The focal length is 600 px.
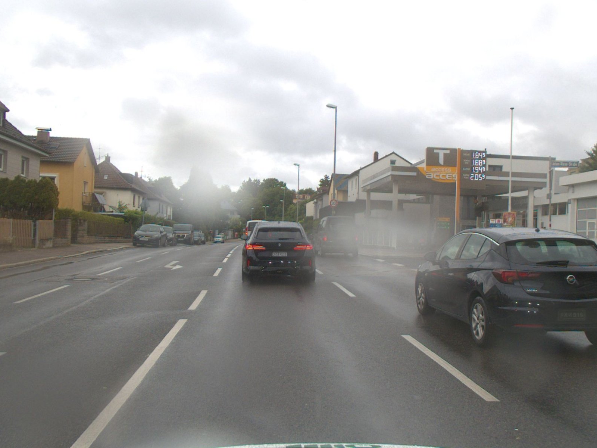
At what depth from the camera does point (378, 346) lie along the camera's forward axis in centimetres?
750

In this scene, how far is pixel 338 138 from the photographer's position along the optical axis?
45.2 meters

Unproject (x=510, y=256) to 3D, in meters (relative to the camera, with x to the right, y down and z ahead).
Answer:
(2.46, 0.36, 6.96)

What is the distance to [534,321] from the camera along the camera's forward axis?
6587 millimetres

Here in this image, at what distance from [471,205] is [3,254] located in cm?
4271

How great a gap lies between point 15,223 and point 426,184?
27907 millimetres

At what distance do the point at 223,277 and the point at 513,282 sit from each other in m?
11.0

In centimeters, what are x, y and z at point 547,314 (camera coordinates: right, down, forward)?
(277, 96, 668)

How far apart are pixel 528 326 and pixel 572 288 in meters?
0.62

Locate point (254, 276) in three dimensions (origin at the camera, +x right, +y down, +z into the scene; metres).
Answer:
(-1.06, 1.20, 14.42)

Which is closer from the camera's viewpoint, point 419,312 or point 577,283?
point 577,283

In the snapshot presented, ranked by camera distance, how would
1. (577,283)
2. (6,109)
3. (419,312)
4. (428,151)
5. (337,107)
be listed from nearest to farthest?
(577,283) → (419,312) → (428,151) → (6,109) → (337,107)

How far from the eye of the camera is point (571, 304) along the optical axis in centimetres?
629

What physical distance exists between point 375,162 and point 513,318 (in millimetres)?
73542

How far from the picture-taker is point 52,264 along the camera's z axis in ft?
68.2

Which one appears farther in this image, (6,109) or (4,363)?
(6,109)

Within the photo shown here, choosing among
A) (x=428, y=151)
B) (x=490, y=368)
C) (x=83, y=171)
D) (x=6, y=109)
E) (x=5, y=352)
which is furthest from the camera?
(x=83, y=171)

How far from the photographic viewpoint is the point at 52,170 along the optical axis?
5545 cm

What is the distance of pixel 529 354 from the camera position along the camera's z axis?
6640mm

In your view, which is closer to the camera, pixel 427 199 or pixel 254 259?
pixel 254 259

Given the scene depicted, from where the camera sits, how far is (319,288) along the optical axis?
566 inches

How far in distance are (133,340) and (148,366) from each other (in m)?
1.43

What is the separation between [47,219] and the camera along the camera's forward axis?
98.7 ft
